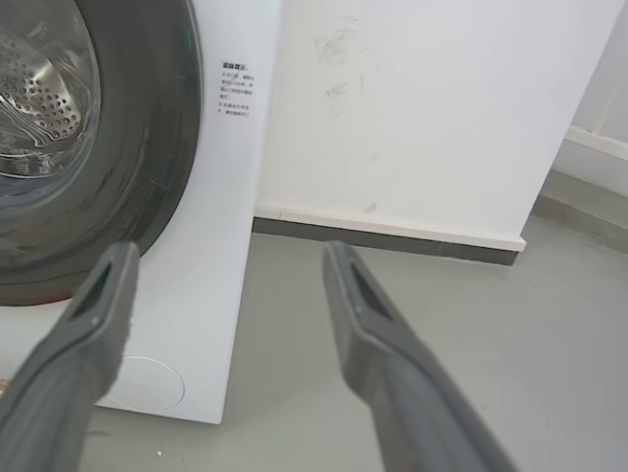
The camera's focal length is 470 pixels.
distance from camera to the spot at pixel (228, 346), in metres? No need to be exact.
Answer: 0.6 m.
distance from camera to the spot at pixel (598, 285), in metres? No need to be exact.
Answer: 1.3 m.
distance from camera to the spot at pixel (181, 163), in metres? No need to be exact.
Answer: 0.4 m.
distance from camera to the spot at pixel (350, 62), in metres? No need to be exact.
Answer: 1.0 m.
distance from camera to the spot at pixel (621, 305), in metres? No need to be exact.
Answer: 1.2 m.
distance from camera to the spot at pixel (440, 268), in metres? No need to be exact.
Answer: 1.2 m.
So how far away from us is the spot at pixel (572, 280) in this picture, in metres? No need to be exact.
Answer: 1.3 m.
